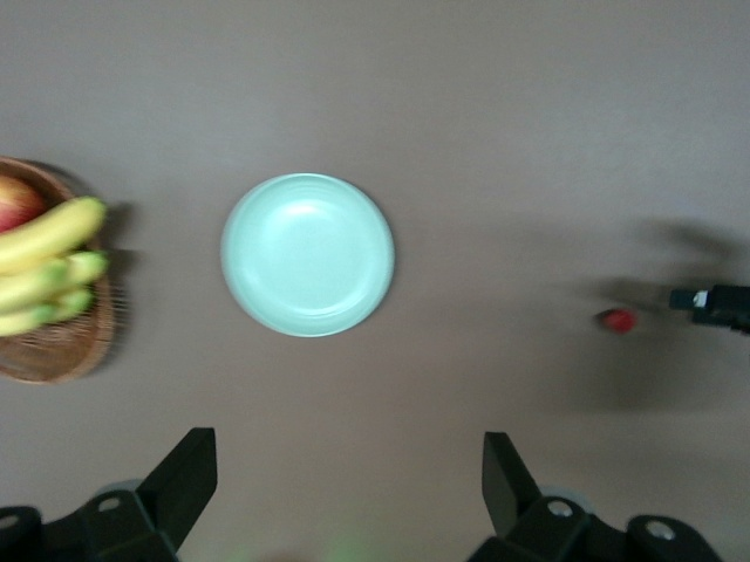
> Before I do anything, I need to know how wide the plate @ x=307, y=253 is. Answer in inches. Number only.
8.4
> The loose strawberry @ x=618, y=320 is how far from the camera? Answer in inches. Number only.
22.6
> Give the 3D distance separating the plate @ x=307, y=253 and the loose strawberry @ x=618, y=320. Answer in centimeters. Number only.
40.0
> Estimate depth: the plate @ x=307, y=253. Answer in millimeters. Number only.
559
